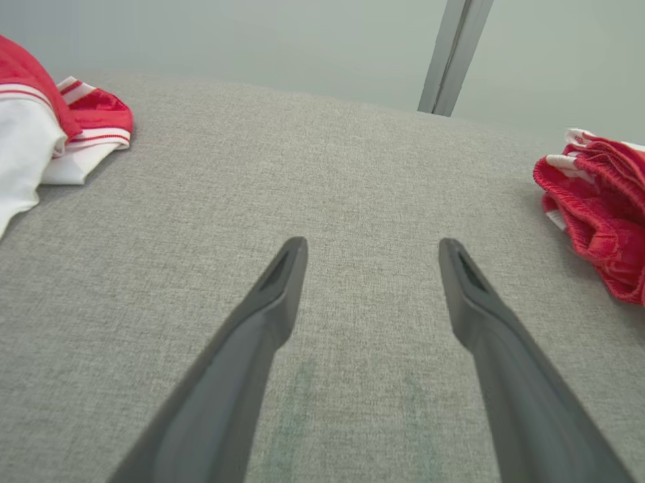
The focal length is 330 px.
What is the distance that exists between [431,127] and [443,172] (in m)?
0.097

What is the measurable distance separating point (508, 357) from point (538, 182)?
205 mm

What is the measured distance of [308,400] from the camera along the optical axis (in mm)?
139

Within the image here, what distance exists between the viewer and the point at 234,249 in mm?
188

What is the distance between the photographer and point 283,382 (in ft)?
0.472

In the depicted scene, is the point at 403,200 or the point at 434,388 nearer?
the point at 434,388

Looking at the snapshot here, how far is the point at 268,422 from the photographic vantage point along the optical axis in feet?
0.439

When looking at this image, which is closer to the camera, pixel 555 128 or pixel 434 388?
pixel 434 388

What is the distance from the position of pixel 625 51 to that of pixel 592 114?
12.6 cm

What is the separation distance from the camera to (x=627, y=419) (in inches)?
5.36

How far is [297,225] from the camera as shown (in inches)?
8.04

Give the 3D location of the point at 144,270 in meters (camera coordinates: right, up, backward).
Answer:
(-0.089, -0.015, -0.177)

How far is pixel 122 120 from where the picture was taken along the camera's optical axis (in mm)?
252

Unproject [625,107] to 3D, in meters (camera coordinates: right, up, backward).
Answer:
(0.640, 0.284, -0.592)

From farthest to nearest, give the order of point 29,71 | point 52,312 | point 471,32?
point 471,32 > point 29,71 > point 52,312

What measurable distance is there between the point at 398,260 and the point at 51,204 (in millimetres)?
205

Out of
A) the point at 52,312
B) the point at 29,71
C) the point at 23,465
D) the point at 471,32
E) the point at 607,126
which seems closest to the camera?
the point at 23,465

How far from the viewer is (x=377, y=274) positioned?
0.598 ft

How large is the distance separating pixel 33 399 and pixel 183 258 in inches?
3.17

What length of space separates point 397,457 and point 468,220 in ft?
0.507

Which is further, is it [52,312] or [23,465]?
[52,312]

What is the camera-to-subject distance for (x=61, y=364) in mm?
145

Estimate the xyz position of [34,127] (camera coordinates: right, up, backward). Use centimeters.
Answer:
(-16.0, 6.4, -19.3)
